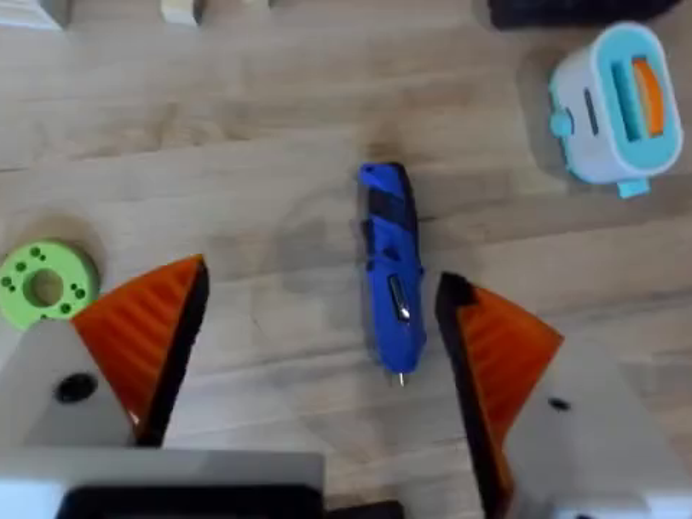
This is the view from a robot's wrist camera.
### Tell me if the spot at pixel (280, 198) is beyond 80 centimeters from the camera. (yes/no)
no

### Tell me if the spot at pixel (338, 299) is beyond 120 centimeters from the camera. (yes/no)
no

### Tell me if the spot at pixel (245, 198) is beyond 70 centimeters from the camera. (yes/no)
no

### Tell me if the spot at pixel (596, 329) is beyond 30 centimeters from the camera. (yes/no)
yes

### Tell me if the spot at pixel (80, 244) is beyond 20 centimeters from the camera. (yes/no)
yes

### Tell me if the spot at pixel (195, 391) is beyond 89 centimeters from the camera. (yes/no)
no

